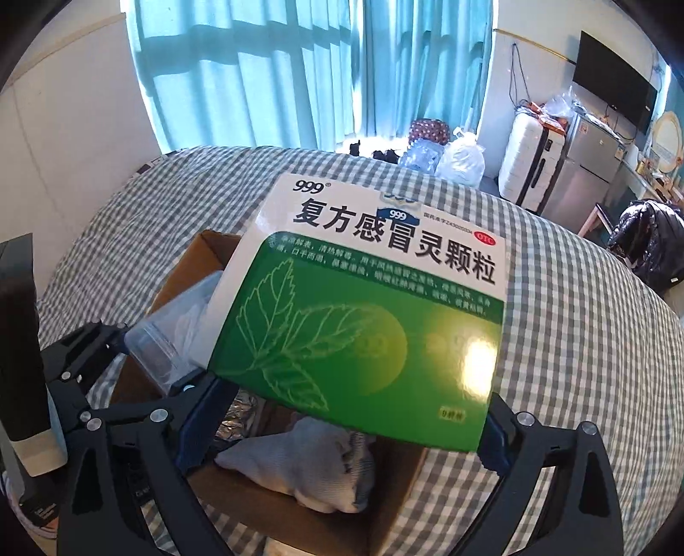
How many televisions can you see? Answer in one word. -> One
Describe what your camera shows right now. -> A green and white box with Chinese writing is held between two black gripper jaws above an open cardboard box of items on a checked bed, with blue curtains, a suitcase and a small fridge in the background.
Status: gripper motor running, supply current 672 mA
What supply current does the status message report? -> The reported supply current is 672 mA.
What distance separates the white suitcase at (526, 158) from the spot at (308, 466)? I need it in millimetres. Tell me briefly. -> ~1690 millimetres
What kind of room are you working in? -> A bedroom
